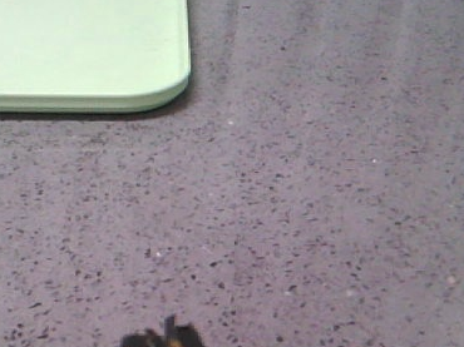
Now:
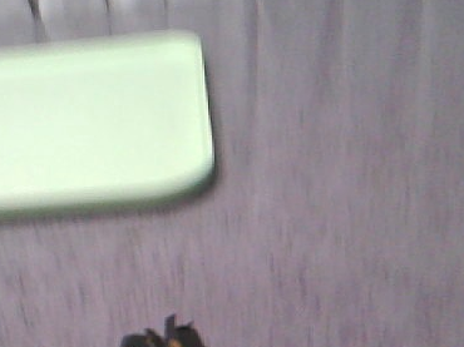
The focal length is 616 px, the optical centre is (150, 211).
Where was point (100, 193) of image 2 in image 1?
[66, 95]
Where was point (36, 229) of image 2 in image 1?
out of view
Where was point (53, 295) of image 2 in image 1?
[6, 190]
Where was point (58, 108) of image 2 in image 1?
[26, 11]
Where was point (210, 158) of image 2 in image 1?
[186, 77]
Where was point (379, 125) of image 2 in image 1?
[360, 61]
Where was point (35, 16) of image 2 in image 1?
out of view
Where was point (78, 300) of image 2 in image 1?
[33, 196]
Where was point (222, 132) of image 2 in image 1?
[199, 52]
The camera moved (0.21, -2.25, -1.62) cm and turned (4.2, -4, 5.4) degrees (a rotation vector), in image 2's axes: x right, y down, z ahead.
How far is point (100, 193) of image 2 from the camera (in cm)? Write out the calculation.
In image 1: (66, 95)
Lens distortion: small
Without the rotation = (66, 95) rotated by (-4.2, 4, -5.4) degrees = (102, 148)
Parallax in y = 148 - 193 = -45 px
Pixels from centre = 148 - 211 = -63 px
Depth = (focal length × move down - pixels from centre × move ahead) / parallax = (616 × (-2.25) - (-63) × (-1.62)) / (-45) = (-1386 - 102.06) / (-45) = -1488.06 / (-45) = 33.1 cm
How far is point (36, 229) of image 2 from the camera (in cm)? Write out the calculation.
In image 1: out of view, so can't triangulate
Depth ≈ 32.2 cm
